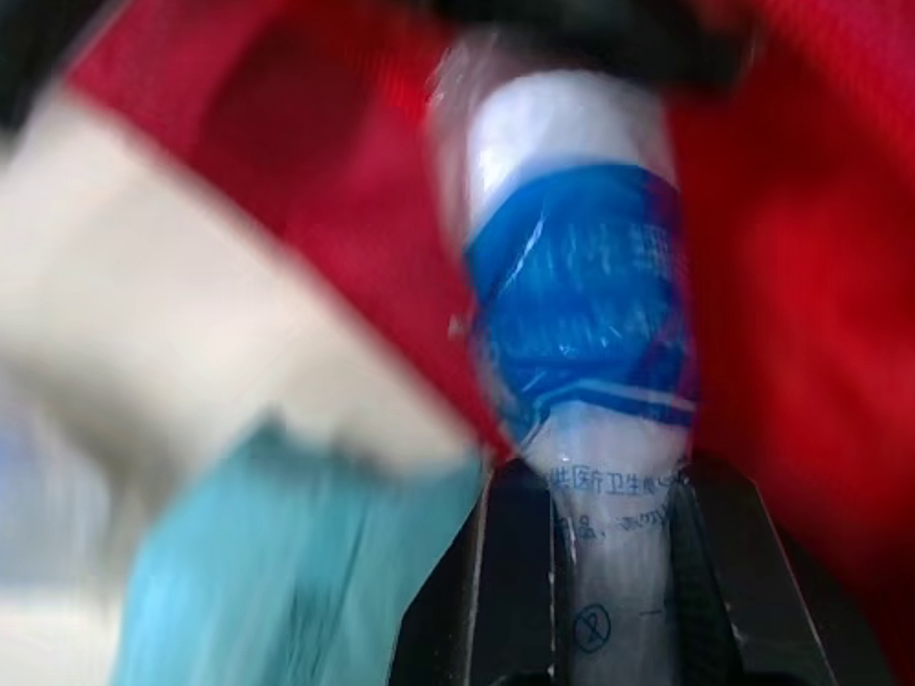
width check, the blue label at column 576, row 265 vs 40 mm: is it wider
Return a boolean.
False
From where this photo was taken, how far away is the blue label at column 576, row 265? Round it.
Around 8 cm
